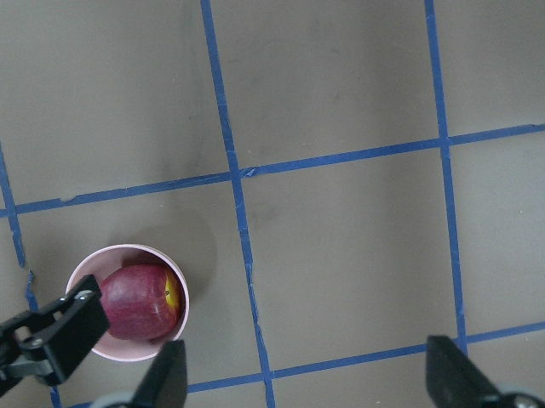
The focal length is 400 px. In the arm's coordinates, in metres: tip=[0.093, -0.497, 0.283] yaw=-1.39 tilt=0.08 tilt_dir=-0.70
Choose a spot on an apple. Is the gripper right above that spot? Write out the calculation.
Apple: at (140, 293)
Spot straight below the gripper: (272, 243)
Gap right in the picture ≈ -0.128 m
Gap up in the picture ≈ -0.034 m
Picture right, in the arm's axes = (cos(yaw), sin(yaw)) = (cos(-1.39), sin(-1.39)) = (0.180, -0.984)
Picture up, in the arm's axes = (-sin(yaw), cos(yaw)) = (0.984, 0.180)
Move = gap right × picture right + gap up × picture up = -0.128 × (0.180, -0.984) + (-0.034) × (0.984, 0.180) = (-0.056, 0.120) m
Target = tip + move = (0.093, -0.497) + (-0.056, 0.120) = (0.037, -0.377) m
Distance to move = √((-0.056)² + 0.120²) = 0.132 m
Lined up (within 0.02 m)? 0.132 ≥ 0.02, so no
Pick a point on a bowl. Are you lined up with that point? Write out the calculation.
Bowl: at (103, 263)
Spot straight below the gripper: (272, 243)
Gap right in the picture ≈ -0.176 m
Gap up in the picture ≈ -0.011 m
Picture right, in the arm's axes = (cos(yaw), sin(yaw)) = (cos(-1.39), sin(-1.39)) = (0.180, -0.984)
Picture up, in the arm's axes = (-sin(yaw), cos(yaw)) = (0.984, 0.180)
Move = gap right × picture right + gap up × picture up = -0.176 × (0.180, -0.984) + (-0.011) × (0.984, 0.180) = (-0.043, 0.171) m
Target = tip + move = (0.093, -0.497) + (-0.043, 0.171) = (0.050, -0.326) m
Distance to move = √((-0.043)² + 0.171²) = 0.176 m
Lined up (within 0.02 m)? 0.176 ≥ 0.02, so no
